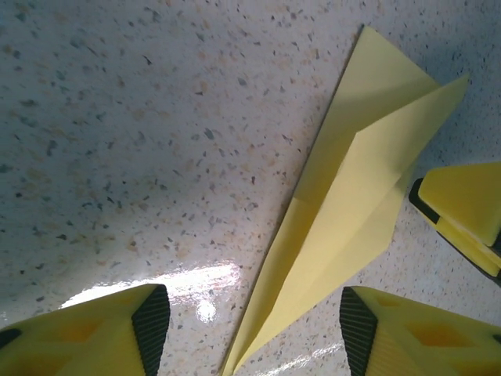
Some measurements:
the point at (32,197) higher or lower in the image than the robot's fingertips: Higher.
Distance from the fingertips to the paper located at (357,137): 3.3 inches.
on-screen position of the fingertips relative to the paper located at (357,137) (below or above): Below.
